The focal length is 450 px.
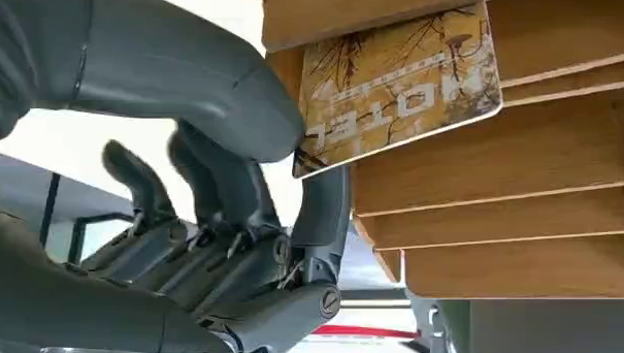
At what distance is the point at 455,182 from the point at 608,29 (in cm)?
7.3

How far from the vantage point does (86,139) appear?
15.38 inches

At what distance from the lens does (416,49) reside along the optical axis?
0.120 m

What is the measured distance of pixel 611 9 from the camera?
0.410 feet

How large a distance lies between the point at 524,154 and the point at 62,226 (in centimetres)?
395.1

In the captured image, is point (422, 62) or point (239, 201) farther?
point (239, 201)

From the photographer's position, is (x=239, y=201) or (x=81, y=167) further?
(x=81, y=167)

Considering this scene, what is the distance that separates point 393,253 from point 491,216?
5.3 cm

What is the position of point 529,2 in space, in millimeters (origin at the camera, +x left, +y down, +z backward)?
(-65, -52, -137)

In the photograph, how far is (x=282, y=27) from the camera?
0.139 metres

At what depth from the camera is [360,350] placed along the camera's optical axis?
21.734 ft

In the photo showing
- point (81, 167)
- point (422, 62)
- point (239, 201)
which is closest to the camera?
point (422, 62)

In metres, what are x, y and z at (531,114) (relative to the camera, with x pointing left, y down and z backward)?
(-0.084, -0.024, -0.174)

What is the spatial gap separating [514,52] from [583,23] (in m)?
0.018

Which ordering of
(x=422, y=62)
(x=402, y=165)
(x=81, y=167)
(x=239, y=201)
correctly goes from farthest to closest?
(x=81, y=167), (x=402, y=165), (x=239, y=201), (x=422, y=62)

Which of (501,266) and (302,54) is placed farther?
(501,266)

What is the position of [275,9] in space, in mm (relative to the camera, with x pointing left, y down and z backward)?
(11, -52, -142)

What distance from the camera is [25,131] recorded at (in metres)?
0.375

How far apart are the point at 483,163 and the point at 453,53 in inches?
2.94

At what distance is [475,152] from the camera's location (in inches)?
7.06

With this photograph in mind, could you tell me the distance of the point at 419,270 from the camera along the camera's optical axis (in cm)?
22.3

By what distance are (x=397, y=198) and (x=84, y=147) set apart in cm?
33.3

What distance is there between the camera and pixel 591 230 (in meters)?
0.169
